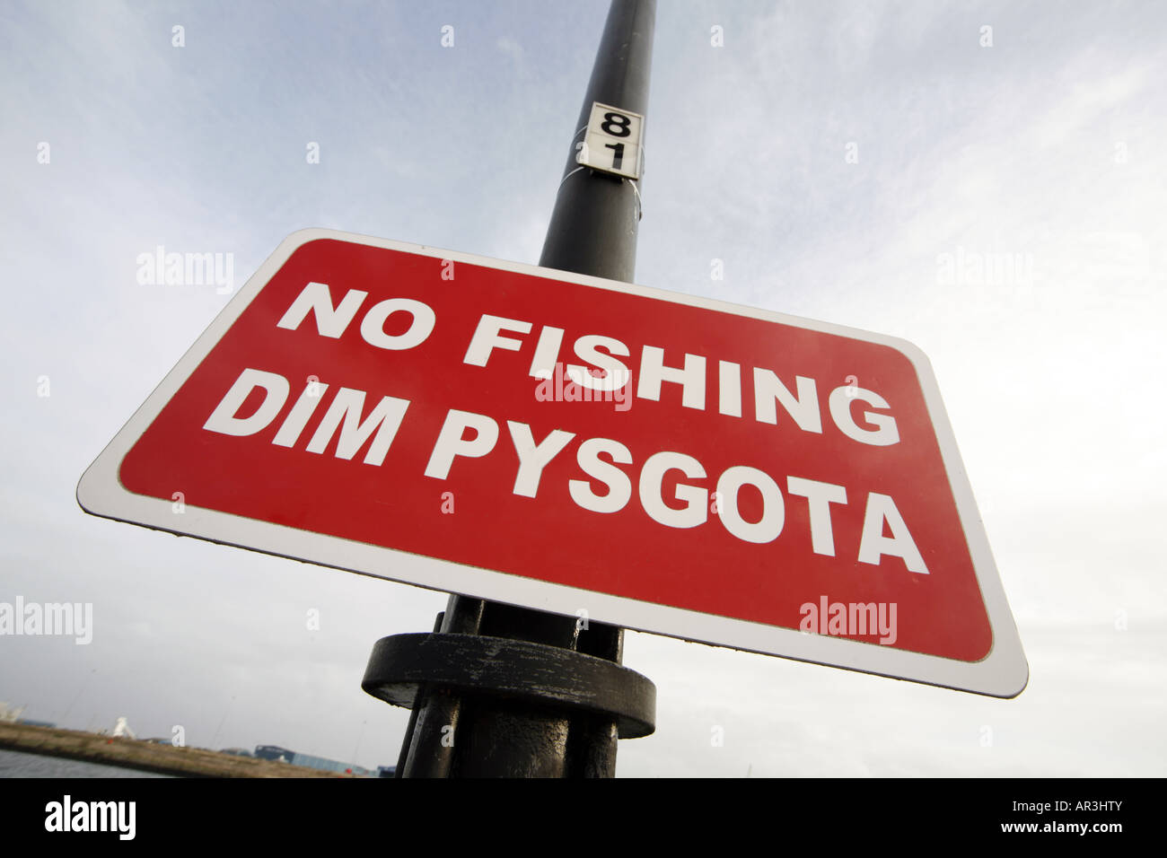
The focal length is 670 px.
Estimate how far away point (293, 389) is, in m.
0.591
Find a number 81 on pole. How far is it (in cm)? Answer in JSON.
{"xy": [613, 142], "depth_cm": 85.7}
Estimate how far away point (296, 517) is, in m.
0.516
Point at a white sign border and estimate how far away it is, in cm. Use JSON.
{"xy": [547, 593], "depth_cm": 49.5}
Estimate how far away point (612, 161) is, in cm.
83.1
